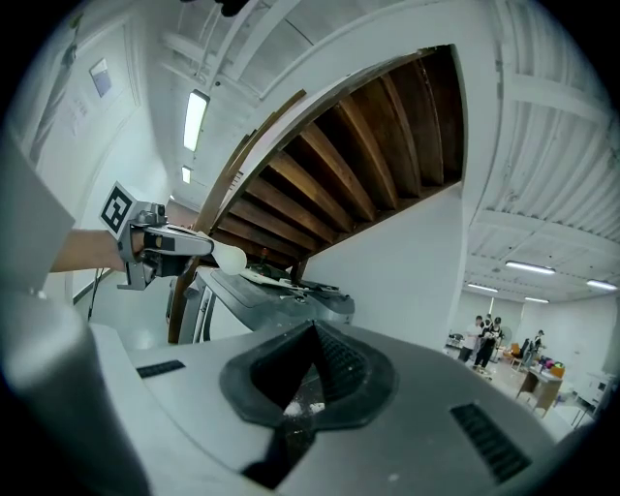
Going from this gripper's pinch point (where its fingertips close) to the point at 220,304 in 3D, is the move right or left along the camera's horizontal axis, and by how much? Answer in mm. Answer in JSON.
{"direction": "left", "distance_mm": 353}

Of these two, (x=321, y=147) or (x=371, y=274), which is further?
(x=371, y=274)

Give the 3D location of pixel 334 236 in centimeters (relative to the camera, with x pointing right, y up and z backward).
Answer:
(26.8, 14.1, -180.4)

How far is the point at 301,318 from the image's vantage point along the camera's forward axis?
0.600m

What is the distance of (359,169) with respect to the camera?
1.065m

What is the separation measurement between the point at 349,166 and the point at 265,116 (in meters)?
1.172

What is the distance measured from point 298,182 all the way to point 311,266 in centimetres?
116.3

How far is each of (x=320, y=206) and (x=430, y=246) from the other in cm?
110.4

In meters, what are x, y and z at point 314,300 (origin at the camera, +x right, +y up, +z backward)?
(0.009, -0.415, -1.112)

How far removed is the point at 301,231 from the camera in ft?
5.636

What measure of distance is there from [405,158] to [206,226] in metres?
1.848

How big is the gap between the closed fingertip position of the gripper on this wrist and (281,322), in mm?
472

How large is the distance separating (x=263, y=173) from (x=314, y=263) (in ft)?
4.114

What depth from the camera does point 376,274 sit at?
139.9 centimetres

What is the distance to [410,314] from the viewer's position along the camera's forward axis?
1109 mm

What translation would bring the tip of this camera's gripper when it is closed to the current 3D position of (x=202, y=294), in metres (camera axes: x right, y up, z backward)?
(-0.497, -0.157, -0.454)

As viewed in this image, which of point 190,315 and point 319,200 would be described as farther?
point 319,200

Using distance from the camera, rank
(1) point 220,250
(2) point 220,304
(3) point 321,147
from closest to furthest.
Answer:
(1) point 220,250 < (2) point 220,304 < (3) point 321,147

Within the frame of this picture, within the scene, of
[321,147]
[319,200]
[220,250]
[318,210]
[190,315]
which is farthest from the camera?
[318,210]

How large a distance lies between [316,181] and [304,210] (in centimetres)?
33.3

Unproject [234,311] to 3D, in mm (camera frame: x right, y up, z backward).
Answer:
(-281, -227, -465)

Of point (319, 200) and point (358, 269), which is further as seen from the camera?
point (358, 269)

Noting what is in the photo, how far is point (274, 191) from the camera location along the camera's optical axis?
1157 mm

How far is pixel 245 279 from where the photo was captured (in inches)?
26.30

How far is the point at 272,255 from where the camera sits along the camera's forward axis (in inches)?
76.56

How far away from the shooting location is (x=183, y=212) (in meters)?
4.631

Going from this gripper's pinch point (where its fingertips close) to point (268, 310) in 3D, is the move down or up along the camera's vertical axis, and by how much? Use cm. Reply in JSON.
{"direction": "down", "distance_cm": 17.6}
